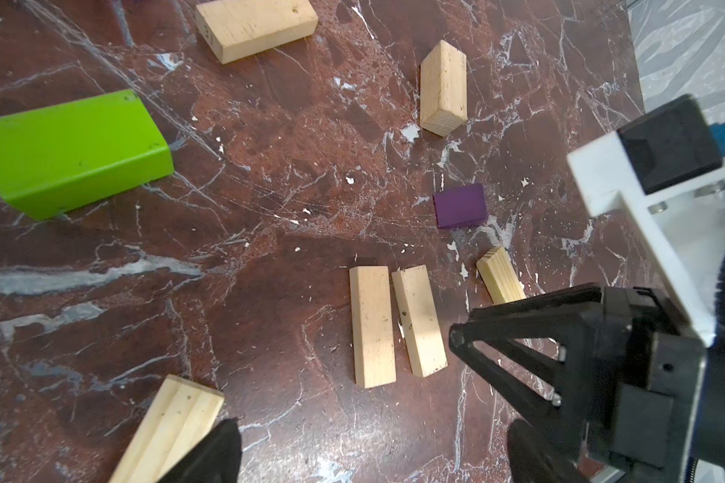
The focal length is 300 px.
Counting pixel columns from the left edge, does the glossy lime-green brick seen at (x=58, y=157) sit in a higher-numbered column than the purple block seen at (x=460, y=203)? no
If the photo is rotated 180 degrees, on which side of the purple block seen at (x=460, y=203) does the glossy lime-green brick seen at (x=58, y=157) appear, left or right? right
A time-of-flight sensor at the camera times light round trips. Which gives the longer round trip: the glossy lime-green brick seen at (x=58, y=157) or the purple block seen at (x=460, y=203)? the purple block
